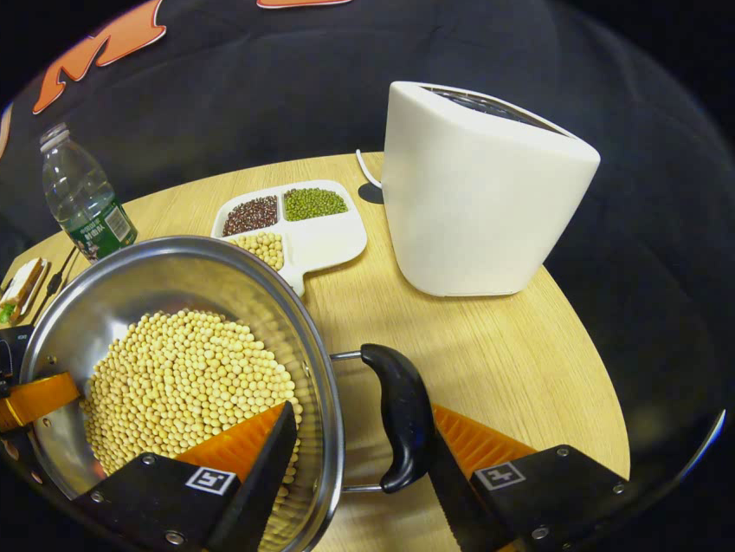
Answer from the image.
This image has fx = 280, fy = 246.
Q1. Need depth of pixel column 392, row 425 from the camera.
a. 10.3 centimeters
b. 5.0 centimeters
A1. a

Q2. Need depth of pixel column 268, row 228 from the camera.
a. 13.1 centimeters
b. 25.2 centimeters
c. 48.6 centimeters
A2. b

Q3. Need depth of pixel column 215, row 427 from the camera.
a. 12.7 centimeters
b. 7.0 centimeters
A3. a

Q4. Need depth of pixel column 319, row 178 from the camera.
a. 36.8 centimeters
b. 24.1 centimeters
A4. a

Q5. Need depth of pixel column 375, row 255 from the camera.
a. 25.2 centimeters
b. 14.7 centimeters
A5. a

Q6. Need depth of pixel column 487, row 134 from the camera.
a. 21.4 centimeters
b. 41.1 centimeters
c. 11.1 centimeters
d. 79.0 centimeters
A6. c

